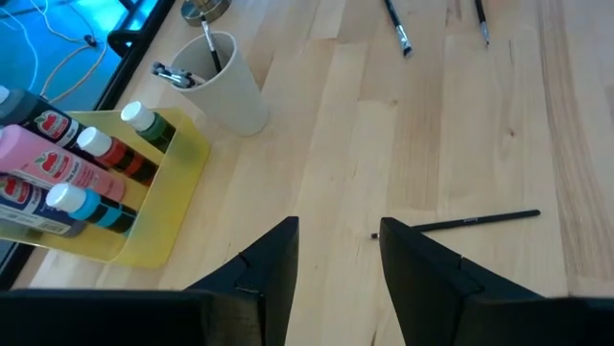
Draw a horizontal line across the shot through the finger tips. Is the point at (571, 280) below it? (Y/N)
Y
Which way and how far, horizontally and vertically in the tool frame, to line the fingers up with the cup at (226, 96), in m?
0.098 left / 0.022 up
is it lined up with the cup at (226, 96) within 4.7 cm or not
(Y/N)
N
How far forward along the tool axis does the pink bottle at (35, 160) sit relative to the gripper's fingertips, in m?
0.213
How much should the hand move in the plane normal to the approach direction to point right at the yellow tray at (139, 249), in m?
0.184 left / 0.122 down
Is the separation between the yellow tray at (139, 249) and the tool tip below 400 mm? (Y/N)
Y
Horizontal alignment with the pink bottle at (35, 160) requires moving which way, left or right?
left
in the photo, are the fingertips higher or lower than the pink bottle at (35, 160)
lower
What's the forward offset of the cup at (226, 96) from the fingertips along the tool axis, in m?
0.239
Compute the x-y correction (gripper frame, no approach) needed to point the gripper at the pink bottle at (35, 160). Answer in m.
0.301 left / 0.039 down
